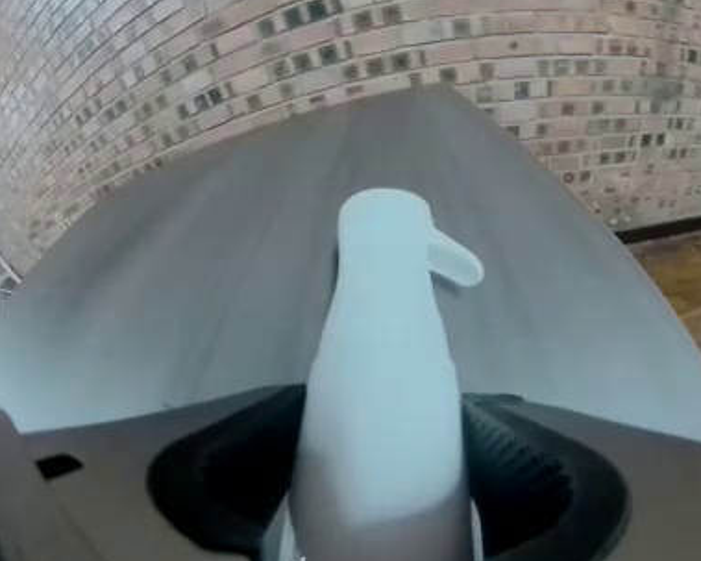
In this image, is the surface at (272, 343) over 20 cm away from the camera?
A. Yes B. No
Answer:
B. No
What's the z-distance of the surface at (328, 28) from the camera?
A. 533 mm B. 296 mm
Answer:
A. 533 mm
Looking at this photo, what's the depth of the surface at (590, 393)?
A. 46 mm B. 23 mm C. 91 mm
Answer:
C. 91 mm
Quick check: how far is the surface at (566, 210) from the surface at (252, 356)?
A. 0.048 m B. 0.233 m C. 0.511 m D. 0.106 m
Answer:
B. 0.233 m
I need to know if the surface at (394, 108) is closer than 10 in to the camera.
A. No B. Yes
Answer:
A. No
